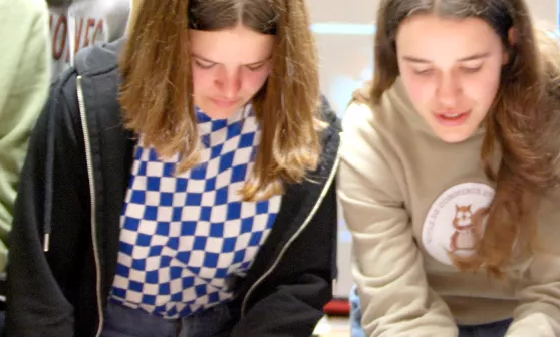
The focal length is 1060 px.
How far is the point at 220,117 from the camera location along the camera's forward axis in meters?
1.50

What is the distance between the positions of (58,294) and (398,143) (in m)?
0.50

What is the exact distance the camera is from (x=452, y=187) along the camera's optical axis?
1.47 meters

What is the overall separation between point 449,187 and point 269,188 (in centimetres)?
25

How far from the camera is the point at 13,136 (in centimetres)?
149

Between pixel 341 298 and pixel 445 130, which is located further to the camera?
pixel 341 298

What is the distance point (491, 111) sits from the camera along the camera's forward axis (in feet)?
4.79

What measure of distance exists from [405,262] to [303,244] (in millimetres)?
146

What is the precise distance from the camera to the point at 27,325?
4.61 ft

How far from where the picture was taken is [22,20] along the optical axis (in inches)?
59.8

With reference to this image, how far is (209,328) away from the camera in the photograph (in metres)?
1.48

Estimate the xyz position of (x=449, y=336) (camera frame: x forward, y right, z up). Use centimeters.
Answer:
(137, 22, -22)

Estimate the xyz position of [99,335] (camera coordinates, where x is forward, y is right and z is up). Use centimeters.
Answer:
(147, -24, -22)

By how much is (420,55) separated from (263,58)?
0.21 m

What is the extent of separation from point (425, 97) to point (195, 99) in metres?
0.31

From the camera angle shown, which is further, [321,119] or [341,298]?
[341,298]

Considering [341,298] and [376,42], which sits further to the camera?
[341,298]

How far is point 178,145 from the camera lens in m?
1.44

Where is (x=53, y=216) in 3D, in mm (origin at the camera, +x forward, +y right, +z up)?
(1431, -291, -61)

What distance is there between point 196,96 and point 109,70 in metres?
0.13

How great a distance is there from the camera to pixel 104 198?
1.45 m
